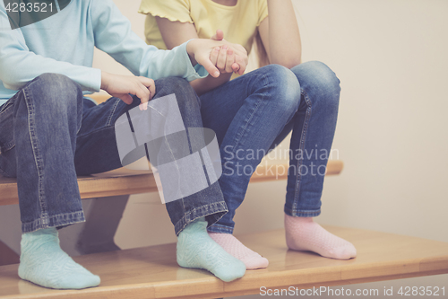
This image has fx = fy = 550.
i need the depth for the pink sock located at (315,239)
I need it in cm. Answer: 119.7 cm
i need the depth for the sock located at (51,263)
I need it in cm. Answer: 96.9 cm
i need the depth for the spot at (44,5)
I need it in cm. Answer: 119.6 cm
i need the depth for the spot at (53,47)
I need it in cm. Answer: 120.6 cm
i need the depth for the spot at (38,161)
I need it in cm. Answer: 95.5 cm
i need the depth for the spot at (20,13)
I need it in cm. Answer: 116.7 cm
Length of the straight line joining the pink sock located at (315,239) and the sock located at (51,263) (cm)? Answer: 55.1 cm
